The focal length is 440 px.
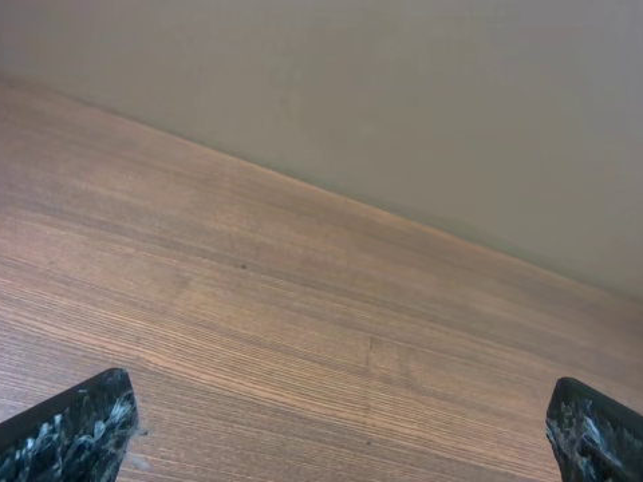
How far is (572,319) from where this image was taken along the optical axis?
0.540m

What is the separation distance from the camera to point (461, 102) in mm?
560

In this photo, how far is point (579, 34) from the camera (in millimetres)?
505

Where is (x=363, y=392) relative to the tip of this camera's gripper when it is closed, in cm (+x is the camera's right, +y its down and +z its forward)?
(2.7, 8.2, 23.4)

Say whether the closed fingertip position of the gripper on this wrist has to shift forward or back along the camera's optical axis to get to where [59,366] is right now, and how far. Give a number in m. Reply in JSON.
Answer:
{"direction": "forward", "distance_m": 0.177}

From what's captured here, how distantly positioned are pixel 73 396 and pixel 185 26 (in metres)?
0.564

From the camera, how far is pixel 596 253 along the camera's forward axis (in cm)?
64.9

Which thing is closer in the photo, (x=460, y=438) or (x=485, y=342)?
(x=460, y=438)

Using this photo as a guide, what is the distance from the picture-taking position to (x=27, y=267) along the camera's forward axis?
12.92 inches

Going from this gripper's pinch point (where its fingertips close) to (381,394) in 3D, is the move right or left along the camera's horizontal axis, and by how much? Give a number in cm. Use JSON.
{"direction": "right", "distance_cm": 4.1}

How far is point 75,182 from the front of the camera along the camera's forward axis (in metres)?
0.435

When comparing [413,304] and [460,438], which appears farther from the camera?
[413,304]

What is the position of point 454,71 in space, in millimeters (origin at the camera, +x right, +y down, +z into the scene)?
(170, -216, 542)

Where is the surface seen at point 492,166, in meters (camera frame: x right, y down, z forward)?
(0.242, -0.105, 0.598)

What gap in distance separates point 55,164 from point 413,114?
0.418 m

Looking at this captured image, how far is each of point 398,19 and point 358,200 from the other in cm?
24.4

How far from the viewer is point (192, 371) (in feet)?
0.978

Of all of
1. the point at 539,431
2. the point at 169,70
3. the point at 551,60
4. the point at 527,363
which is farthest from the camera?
the point at 169,70

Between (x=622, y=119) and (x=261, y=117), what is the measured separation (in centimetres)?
48.1

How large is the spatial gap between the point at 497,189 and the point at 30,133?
58.3 centimetres

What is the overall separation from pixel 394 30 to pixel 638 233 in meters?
0.473

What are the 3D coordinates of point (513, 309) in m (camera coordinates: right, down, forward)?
(0.234, 0.084, 0.513)

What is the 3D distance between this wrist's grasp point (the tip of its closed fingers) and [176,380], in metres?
0.225

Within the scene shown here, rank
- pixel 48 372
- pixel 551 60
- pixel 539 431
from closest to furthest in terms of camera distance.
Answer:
1. pixel 48 372
2. pixel 539 431
3. pixel 551 60

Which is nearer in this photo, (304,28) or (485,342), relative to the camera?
(485,342)

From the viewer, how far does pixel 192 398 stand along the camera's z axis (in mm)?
281

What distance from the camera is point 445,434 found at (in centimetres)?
32.0
